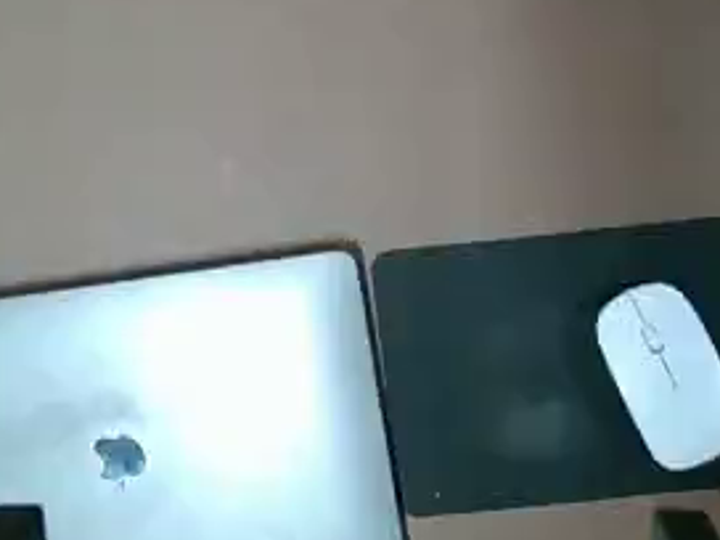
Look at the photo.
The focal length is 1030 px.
Checking: how far is the spot at pixel (x=448, y=250) from my camera right now? Report lengths in mm. No need to be exact. Write numbers in words.
five hundred seventy-six millimetres
How far from the camera would you say the spot at pixel (x=263, y=422) is? Report lengths in mm. No need to be exact. Write numbers in words.
six hundred one millimetres
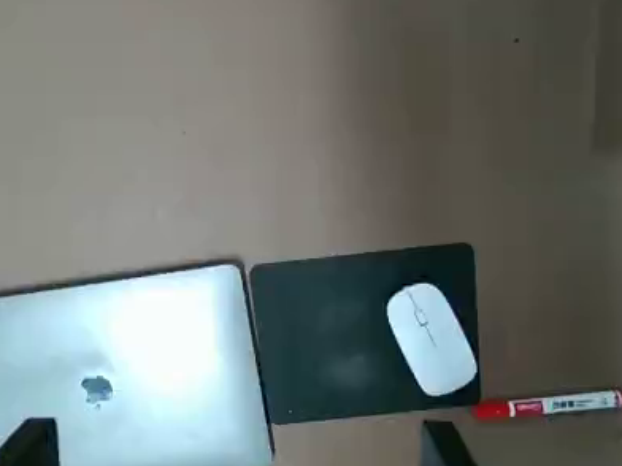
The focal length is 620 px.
Checking: how far is the spot at pixel (x=598, y=341) from my camera right now? Report lengths in mm. No need to be exact. Write numbers in words.
six hundred one millimetres
How far from the camera would you say the spot at pixel (x=313, y=105) is? Report lengths in mm. No need to be exact. Write numbers in words.
five hundred forty-three millimetres
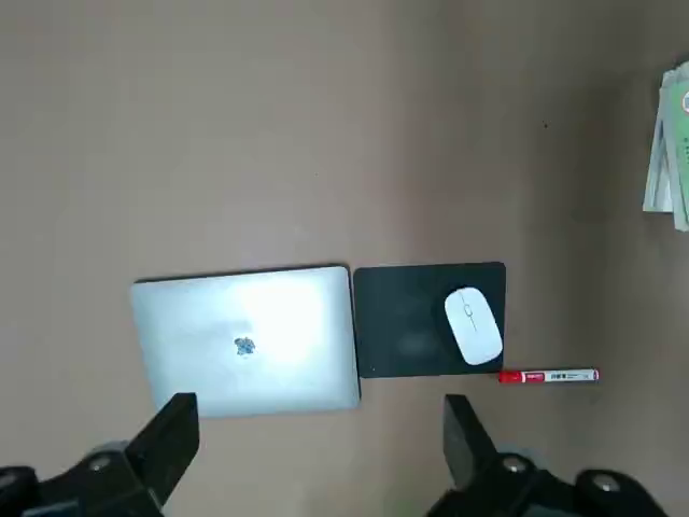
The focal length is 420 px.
Checking: how far is the spot at pixel (x=581, y=151) from my camera right now? Report lengths in mm. No need to be exact. Write numbers in words.
five hundred thirty-five millimetres
How far from the camera would you say the spot at pixel (x=162, y=475) is? Report lengths in mm. No need to be exact. Write numbers in words.
one hundred thirteen millimetres
